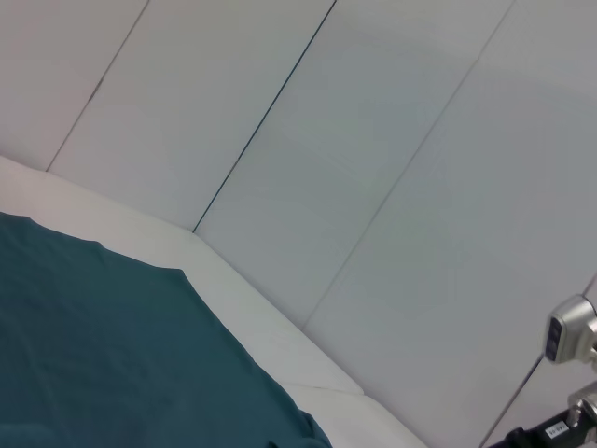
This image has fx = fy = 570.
**Question:** Distance of the spot at <490, 44> relative to the spot at <589, 238> (inches)?
**Answer:** 15.2

**Question:** Say how far the spot at <318, 332> is from the spot at <111, 85>. [inches]
**Answer:** 23.4

**Question:** For this image, determine the depth of the spot at <490, 44>. [inches]
**Answer:** 40.1

**Question:** At what distance from the camera does the spot at <589, 238> appear (inches)?
**Answer:** 34.2

**Question:** Could you figure out which of the spot at <237, 181> and the spot at <400, 119> is farther away?
**Answer:** spot at <237, 181>

**Question:** I'd like the distance from the camera to the spot at <111, 85>. [inches]
**Answer:** 40.5

